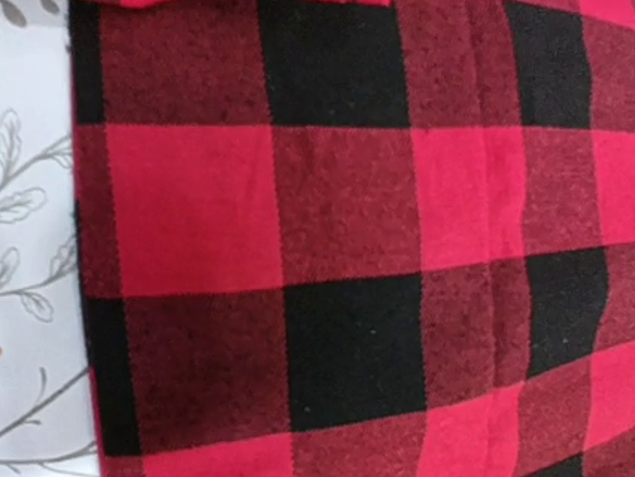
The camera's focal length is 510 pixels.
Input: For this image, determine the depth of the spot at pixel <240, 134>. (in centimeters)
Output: Depth: 11.8 cm.
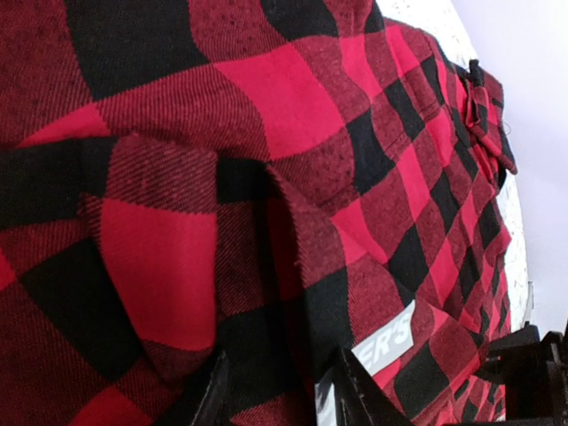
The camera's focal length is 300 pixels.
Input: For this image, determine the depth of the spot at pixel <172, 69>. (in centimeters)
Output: Depth: 8.8 cm.
